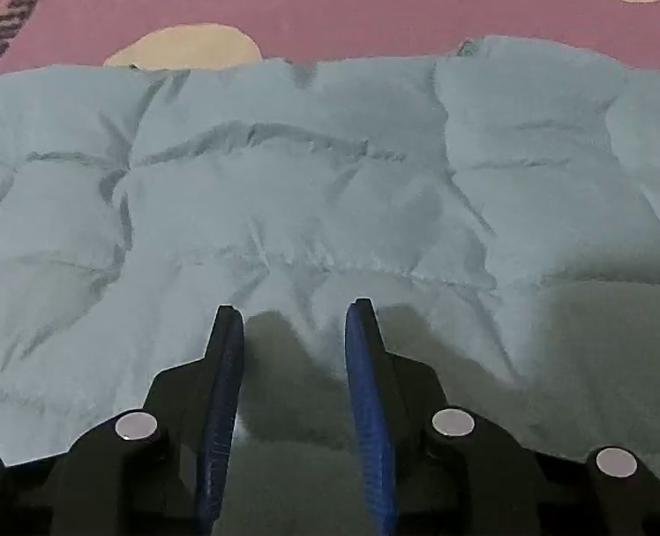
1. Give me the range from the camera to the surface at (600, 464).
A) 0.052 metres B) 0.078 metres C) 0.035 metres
B
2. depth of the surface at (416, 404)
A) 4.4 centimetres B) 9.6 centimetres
B
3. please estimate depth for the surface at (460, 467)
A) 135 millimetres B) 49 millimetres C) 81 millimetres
C
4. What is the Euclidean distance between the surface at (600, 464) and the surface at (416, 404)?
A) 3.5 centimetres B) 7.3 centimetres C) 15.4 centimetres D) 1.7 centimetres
A
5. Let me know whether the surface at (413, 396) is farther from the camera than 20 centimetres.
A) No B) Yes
A
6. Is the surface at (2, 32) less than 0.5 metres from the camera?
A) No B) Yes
B
